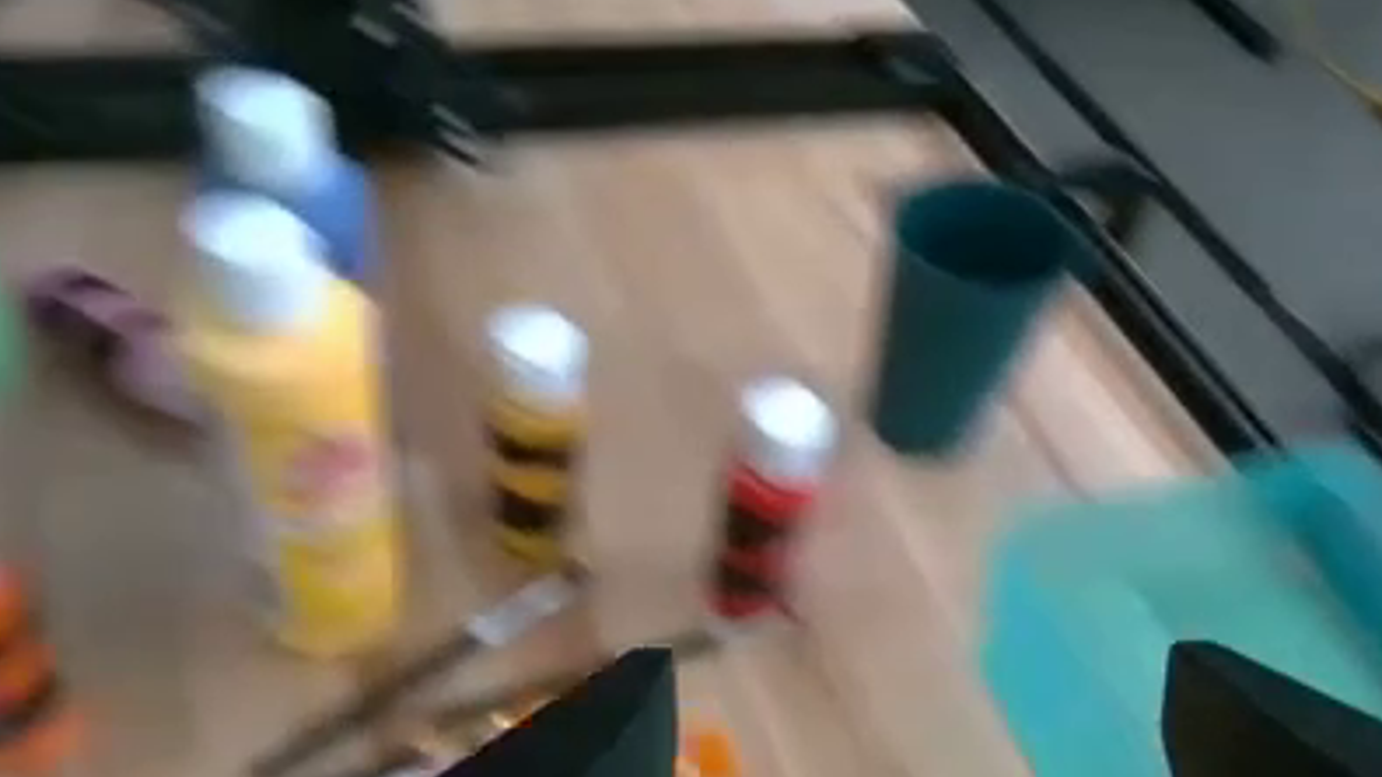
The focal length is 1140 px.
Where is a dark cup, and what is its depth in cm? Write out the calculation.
Location: (977, 239)
Edge pixels: (955, 441), (989, 185)
Apparent span = √((989 - 955)² + (441 - 185)²) = 258 px
True span ≈ 11.1 cm
Depth = focal length · true span / apparent span = 1140 · 11.1 / 258 = 49.0 cm
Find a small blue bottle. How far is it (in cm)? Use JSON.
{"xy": [264, 117], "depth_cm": 32.5}
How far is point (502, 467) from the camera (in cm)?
40.5
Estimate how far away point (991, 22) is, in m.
2.840
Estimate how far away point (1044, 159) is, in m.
0.683
